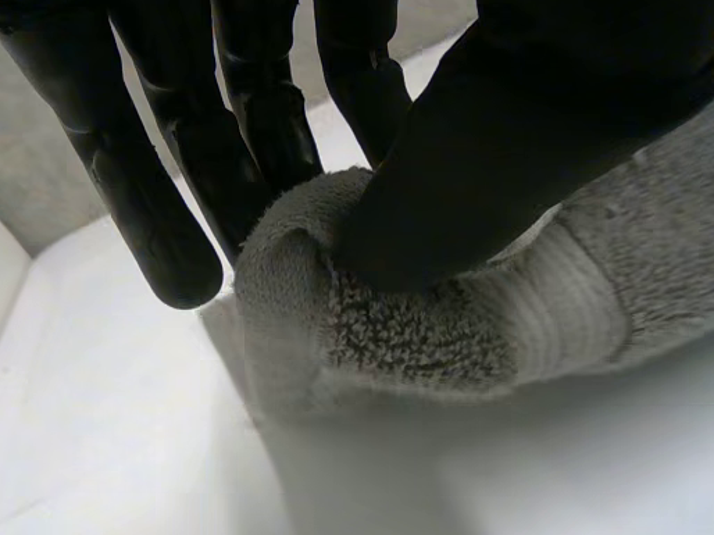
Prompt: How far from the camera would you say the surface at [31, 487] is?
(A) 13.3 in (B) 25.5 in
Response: A

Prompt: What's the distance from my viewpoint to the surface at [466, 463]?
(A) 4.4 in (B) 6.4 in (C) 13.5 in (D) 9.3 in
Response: D

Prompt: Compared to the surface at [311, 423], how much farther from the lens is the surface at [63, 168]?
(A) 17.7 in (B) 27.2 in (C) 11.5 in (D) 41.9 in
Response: A

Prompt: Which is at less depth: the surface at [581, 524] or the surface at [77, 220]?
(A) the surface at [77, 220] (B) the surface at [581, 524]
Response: B

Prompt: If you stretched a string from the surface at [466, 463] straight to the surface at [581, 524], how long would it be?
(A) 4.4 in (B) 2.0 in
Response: B

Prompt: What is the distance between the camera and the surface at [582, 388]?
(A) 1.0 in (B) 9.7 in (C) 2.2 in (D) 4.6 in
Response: B

